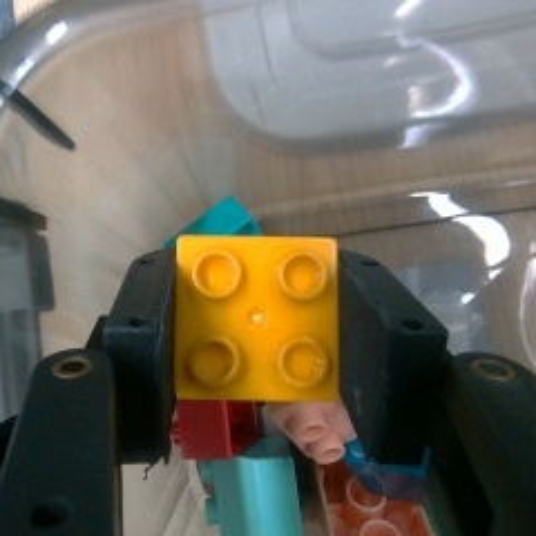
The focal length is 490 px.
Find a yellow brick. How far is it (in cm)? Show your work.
Location: (255, 282)
Edge pixels: (256, 237), (256, 398)
Size in pixels = 398 - 237 = 161 px
Real size ≈ 3.3 cm
Depth = focal length * real size / size in pixels = 490 * 3.3 / 161 = 10.0 cm
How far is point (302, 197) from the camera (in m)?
0.204
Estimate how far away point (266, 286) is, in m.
0.101
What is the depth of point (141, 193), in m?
0.211
